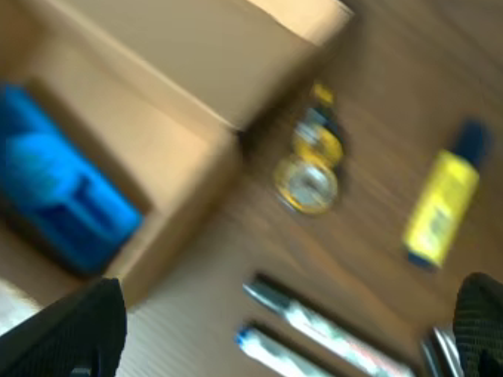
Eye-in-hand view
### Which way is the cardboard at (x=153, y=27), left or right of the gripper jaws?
Left for the cardboard at (x=153, y=27).

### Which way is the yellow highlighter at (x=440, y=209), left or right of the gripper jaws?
Right for the yellow highlighter at (x=440, y=209).

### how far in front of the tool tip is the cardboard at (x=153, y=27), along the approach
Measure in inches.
Close to 9.1 inches.

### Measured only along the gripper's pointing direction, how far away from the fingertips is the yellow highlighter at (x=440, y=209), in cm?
That'd be 22.4 centimeters.

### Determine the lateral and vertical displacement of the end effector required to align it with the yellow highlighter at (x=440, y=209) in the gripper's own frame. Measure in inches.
The gripper should go 4.4 inches to the right and 4.8 inches down.

